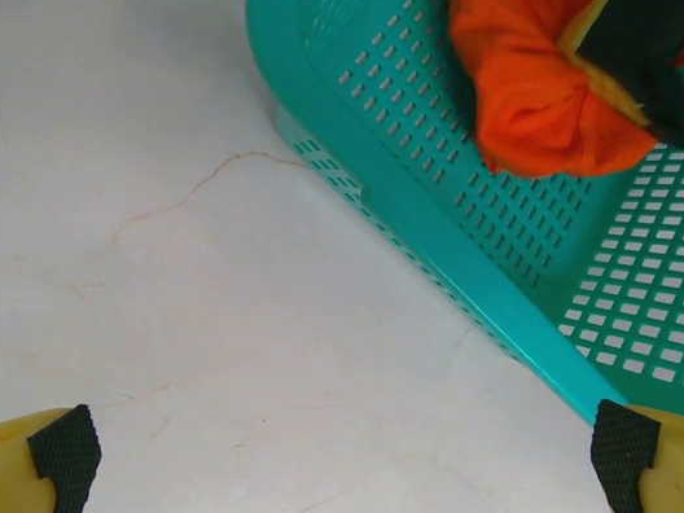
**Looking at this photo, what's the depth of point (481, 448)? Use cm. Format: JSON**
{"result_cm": 28.5}

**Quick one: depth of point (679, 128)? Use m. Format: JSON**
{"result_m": 0.208}

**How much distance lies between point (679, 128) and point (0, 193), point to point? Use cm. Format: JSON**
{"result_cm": 26.9}

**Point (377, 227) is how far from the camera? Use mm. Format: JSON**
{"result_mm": 258}

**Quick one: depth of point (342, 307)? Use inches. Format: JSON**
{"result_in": 9.8}

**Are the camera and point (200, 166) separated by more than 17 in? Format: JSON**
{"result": false}

